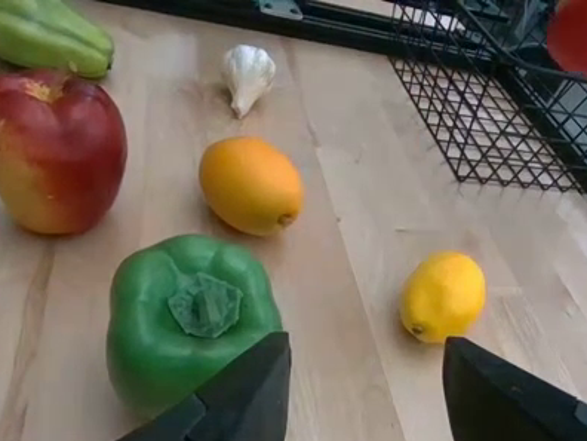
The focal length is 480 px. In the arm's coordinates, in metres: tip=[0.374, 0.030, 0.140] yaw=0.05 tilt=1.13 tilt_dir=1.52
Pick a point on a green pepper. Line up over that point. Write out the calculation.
Green pepper: pixel (194, 311)
Where the gripper would land: below the image
Gap right in the image ≈ -0.049 m
Gap up in the image ≈ 0.060 m
Image right, in the arm's axes = (cos(yaw), sin(yaw)) = (cos(0.05), sin(0.05)) = (0.999, 0.050)
Image up, in the arm's axes = (-sin(yaw), cos(yaw)) = (-0.050, 0.999)
Move = gap right × image right + gap up × image up = -0.049 × (0.999, 0.050) + 0.060 × (-0.050, 0.999) = (-0.052, 0.057) m
Goal = tip + move = (0.374, 0.030) + (-0.052, 0.057) = (0.322, 0.087) m
Length of the move = √((-0.052)² + 0.057²) = 0.077 m
Lined up to begin with (within 0.02 m)? 0.077 ≥ 0.02, so no
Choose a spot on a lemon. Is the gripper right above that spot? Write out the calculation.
Lemon: pixel (445, 288)
Where the gripper would land: below the image
Gap right in the image ≈ 0.087 m
Gap up in the image ≈ 0.131 m
Image right, in the arm's axes = (cos(yaw), sin(yaw)) = (cos(0.05), sin(0.05)) = (0.999, 0.050)
Image up, in the arm's axes = (-sin(yaw), cos(yaw)) = (-0.050, 0.999)
Move = gap right × image right + gap up × image up = 0.087 × (0.999, 0.050) + 0.131 × (-0.050, 0.999) = (0.080, 0.135) m
Goal = tip + move = (0.374, 0.030) + (0.080, 0.135) = (0.454, 0.165) m
Length of the move = √(0.080² + 0.135²) = 0.157 m
Lined up (within 0.02 m)? 0.157 ≥ 0.02, so no
